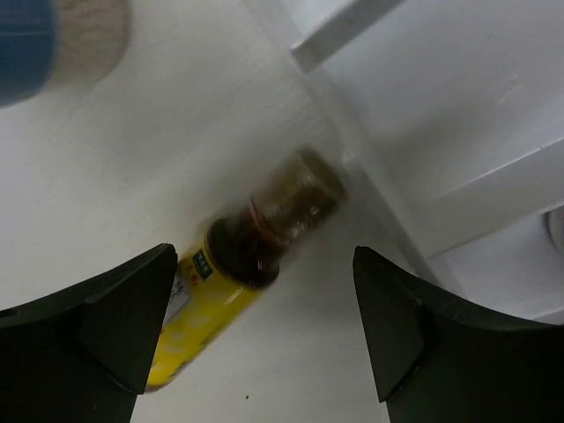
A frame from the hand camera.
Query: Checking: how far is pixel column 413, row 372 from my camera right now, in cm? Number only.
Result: 8.2
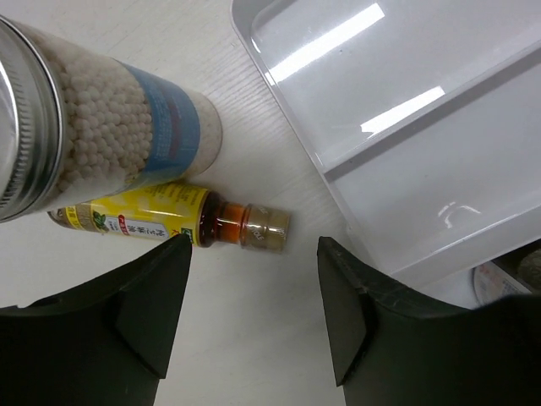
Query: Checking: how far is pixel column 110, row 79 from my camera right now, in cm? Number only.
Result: 10.4
